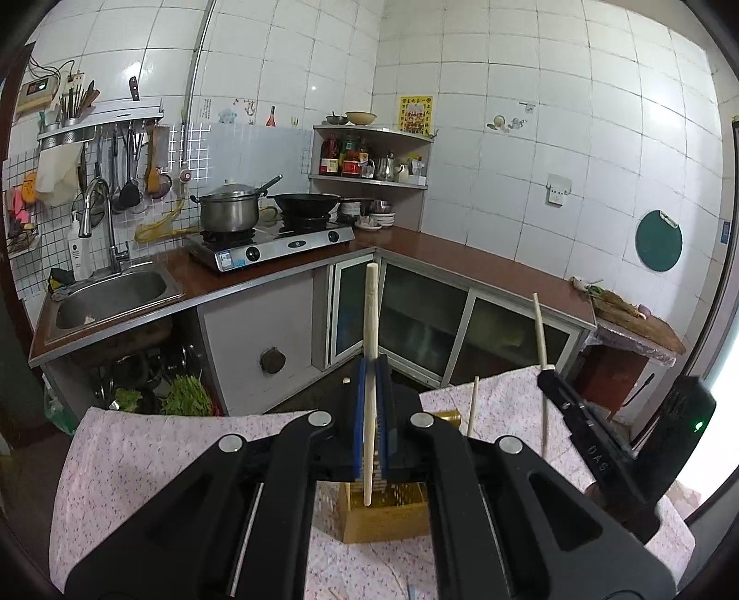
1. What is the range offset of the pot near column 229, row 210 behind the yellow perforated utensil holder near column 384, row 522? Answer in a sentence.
With the yellow perforated utensil holder near column 384, row 522 set to zero depth, the pot near column 229, row 210 sits at 0.71 metres.
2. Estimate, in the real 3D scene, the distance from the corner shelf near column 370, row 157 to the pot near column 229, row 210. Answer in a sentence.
Between the corner shelf near column 370, row 157 and the pot near column 229, row 210, the distance is 1.07 metres.
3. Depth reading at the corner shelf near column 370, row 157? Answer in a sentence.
The corner shelf near column 370, row 157 is at a depth of 1.67 metres.
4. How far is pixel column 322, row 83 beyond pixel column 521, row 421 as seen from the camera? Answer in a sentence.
From the viewpoint, pixel column 322, row 83 is farther than pixel column 521, row 421 by approximately 0.94 metres.
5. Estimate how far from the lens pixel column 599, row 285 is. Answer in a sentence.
The camera depth at pixel column 599, row 285 is 1.24 metres.
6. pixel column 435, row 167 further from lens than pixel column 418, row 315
yes
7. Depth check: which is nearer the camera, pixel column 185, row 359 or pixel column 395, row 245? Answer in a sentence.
Between pixel column 185, row 359 and pixel column 395, row 245, the one more in the foreground is pixel column 185, row 359.
